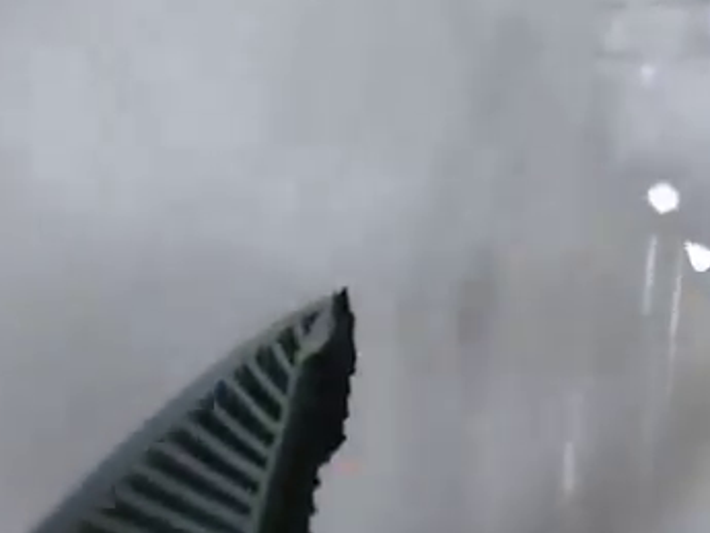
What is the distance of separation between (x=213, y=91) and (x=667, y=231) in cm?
6.8

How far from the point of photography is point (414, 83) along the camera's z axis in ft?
0.412

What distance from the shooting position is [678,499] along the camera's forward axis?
0.145 metres

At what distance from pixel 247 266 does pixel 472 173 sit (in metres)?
0.034

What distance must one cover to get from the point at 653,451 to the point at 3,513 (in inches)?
3.81

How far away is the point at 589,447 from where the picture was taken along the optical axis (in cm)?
14.3

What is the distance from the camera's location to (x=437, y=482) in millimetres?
144

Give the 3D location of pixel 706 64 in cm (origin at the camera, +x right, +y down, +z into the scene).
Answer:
(4.9, -2.8, 12.6)

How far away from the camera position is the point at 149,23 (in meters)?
0.122

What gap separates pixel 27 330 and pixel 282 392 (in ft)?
0.145

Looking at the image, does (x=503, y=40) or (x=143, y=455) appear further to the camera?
(x=503, y=40)

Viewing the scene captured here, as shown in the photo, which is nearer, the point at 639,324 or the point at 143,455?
the point at 143,455

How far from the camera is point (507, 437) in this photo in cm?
14.2

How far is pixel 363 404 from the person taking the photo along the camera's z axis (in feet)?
0.459

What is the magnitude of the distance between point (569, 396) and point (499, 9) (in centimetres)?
5.9

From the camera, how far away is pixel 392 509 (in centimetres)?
14.5

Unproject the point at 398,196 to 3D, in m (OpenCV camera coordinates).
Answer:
(0.006, -0.010, 0.131)

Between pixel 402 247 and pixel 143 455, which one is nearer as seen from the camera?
pixel 143 455

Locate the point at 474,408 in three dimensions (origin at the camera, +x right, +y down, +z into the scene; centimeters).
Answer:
(1.8, 2.1, 14.0)

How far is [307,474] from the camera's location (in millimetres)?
106
